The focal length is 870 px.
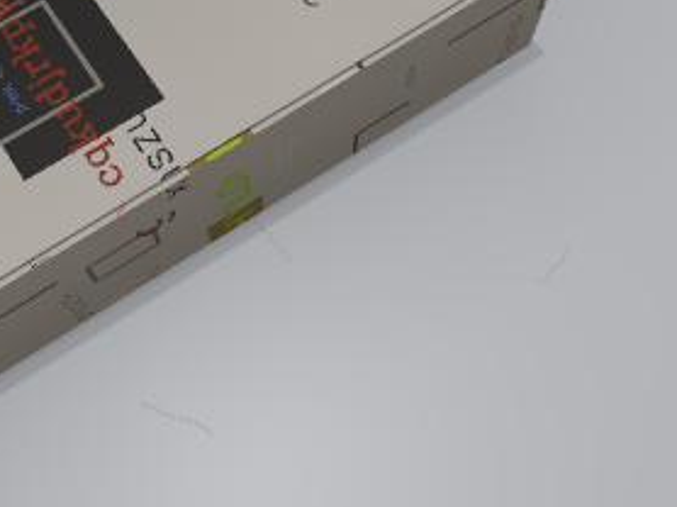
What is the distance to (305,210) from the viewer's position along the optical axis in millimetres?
158

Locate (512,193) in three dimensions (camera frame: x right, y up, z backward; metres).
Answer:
(0.031, 0.011, -0.160)

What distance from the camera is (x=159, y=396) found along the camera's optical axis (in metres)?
0.145

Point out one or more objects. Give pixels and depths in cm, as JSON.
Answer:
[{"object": "book", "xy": [20, 110], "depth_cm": 13.1}]

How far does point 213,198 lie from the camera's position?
14.1 centimetres

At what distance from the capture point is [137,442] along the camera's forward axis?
14.2cm

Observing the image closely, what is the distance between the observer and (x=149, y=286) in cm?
15.2

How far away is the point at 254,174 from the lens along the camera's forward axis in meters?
0.143

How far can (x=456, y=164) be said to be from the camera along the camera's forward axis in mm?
162

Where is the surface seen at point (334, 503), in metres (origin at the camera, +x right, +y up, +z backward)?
(-0.001, -0.040, -0.139)

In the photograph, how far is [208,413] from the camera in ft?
0.473
